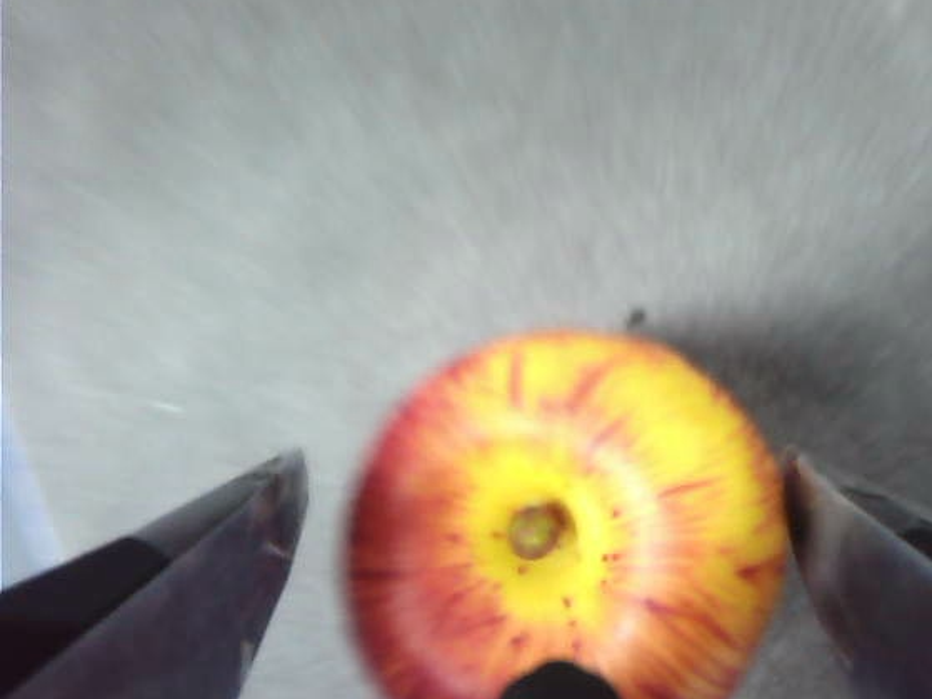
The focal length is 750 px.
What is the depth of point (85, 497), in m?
0.19
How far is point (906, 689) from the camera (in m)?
0.10
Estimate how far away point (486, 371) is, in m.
0.11
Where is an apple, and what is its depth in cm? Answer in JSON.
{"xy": [569, 501], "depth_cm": 10.3}
